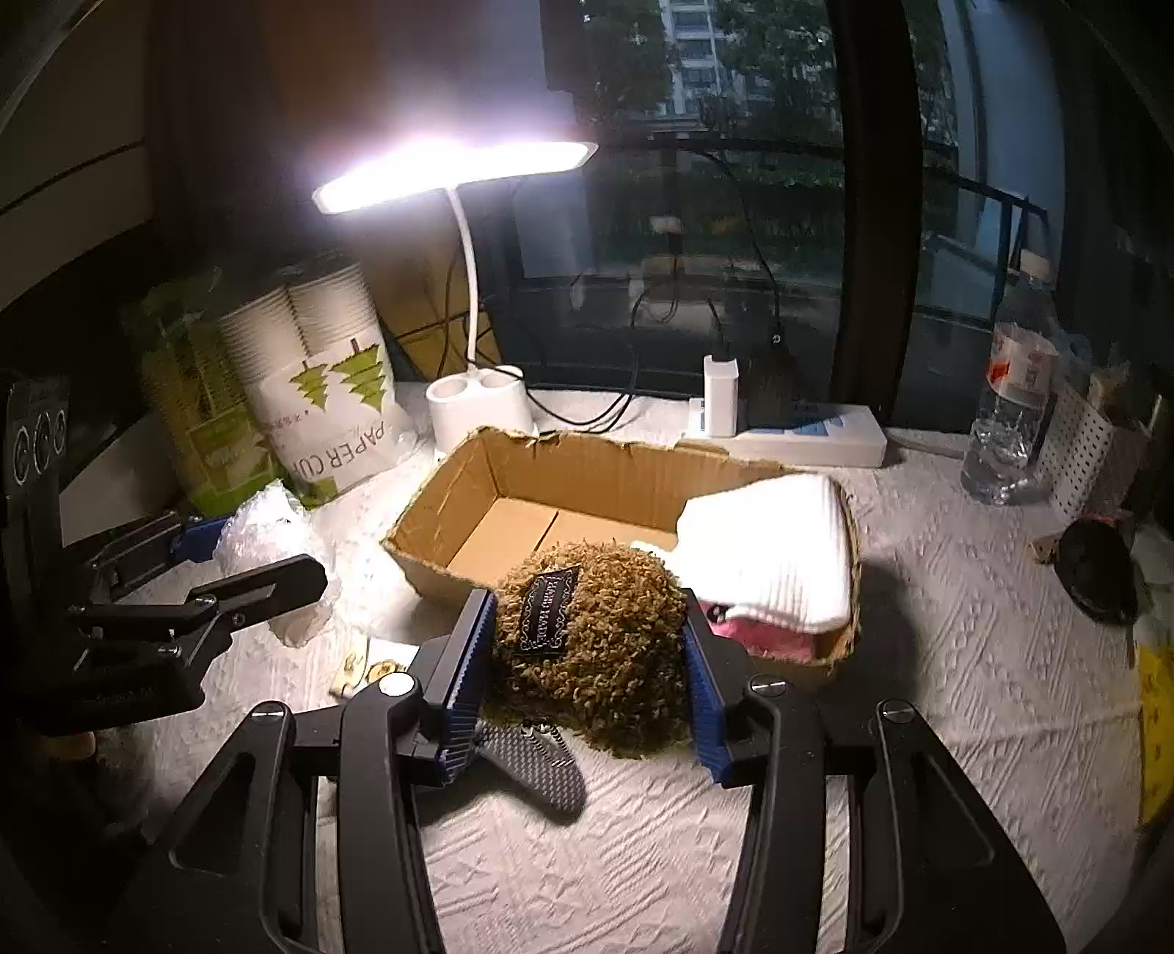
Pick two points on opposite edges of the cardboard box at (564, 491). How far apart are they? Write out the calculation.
Physical size: about 21.7 cm
Edges: (384, 539), (719, 450)
Apparent size = sqrt((719 - 384)^2 + (539 - 450)^2) = 347 px
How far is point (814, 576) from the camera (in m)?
0.200
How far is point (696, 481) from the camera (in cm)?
28.8
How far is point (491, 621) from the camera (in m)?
0.110
